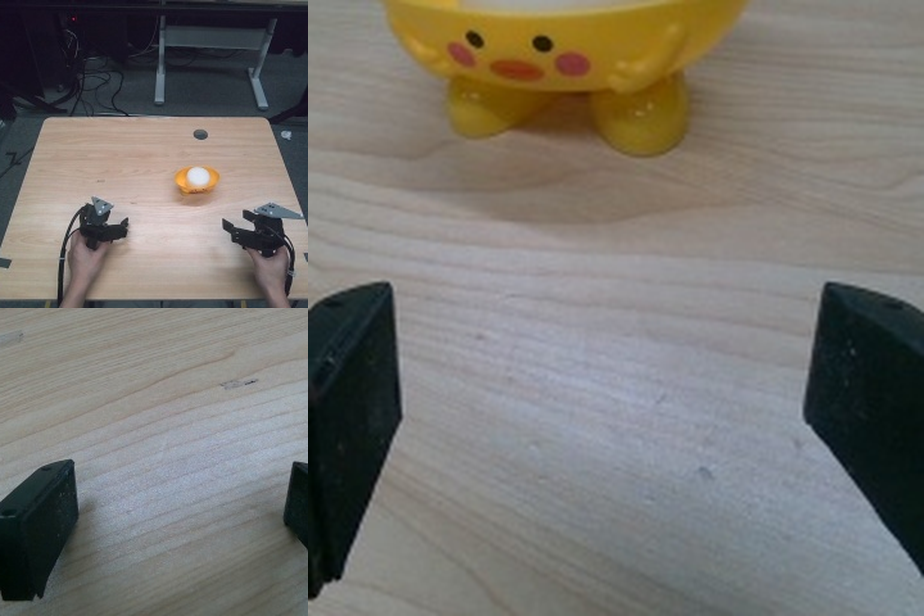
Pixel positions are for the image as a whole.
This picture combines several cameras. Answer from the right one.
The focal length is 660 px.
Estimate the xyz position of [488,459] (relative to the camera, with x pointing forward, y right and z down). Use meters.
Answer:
(0.163, -0.032, 0.038)

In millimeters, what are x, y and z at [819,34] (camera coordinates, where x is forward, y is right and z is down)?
(248, 74, -100)

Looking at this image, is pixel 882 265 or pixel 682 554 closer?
pixel 682 554

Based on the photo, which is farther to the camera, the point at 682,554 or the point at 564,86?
the point at 564,86

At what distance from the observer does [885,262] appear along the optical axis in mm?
187

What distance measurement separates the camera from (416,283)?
0.197 metres

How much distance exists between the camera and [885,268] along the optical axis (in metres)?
0.185

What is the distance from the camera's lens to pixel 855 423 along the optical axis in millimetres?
97

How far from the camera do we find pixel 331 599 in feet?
0.479

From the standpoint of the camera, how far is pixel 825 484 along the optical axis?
15.4 cm

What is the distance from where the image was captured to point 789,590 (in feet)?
0.464

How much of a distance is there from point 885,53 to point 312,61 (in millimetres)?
230

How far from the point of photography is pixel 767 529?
0.488 ft

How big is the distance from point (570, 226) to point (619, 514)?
0.091 meters

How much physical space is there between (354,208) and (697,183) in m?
0.116

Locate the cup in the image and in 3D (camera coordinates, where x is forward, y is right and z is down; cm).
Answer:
(561, 56), at (18.2, -1.5, -7.0)

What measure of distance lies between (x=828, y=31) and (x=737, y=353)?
0.143m

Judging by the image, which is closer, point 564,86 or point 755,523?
point 755,523
